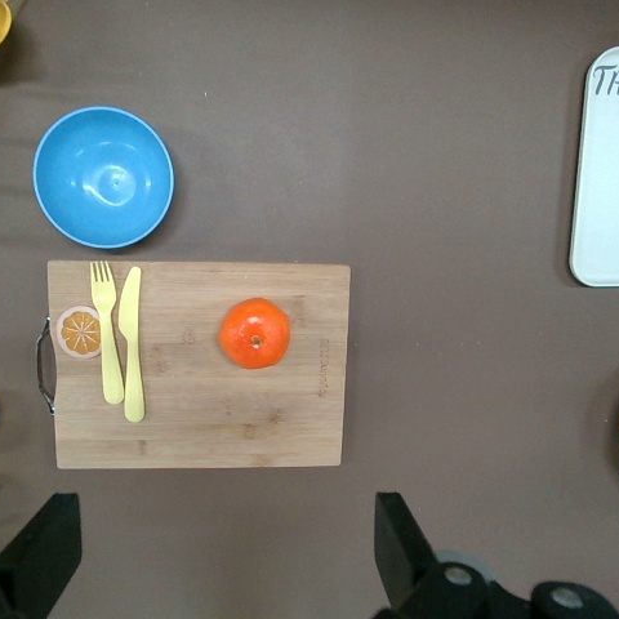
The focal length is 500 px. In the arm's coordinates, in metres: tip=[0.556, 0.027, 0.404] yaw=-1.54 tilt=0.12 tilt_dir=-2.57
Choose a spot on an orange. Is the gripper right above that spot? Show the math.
Orange: pixel (254, 333)
Spot straight below the gripper: (229, 307)
Gap right in the image ≈ 0.024 m
Gap up in the image ≈ -0.020 m
Image right, in the arm's axes = (cos(yaw), sin(yaw)) = (cos(-1.54), sin(-1.54)) = (0.031, -1.000)
Image up, in the arm's axes = (-sin(yaw), cos(yaw)) = (1.000, 0.031)
Move = gap right · image right + gap up · image up = 0.024 · (0.031, -1.000) + (-0.020) · (1.000, 0.031) = (-0.019, -0.025) m
Goal = tip + move = (0.556, 0.027) + (-0.019, -0.025) = (0.537, 0.002) m
Length of the move = √((-0.019)² + (-0.025)²) = 0.031 m
Lined up (within 0.02 m)? 0.031 ≥ 0.02, so no
